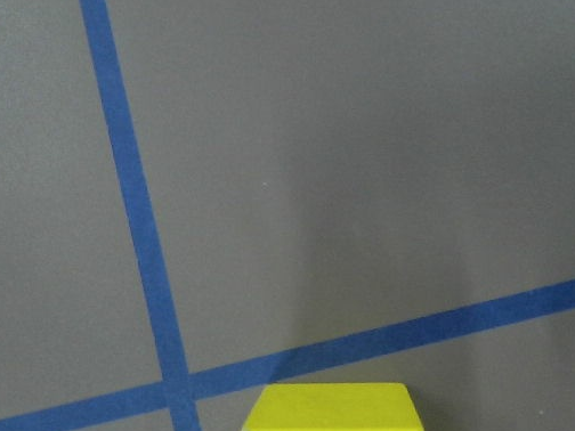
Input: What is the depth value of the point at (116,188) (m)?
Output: 0.206
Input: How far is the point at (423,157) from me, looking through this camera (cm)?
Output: 19.5
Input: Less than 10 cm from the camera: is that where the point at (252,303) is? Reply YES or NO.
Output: NO.
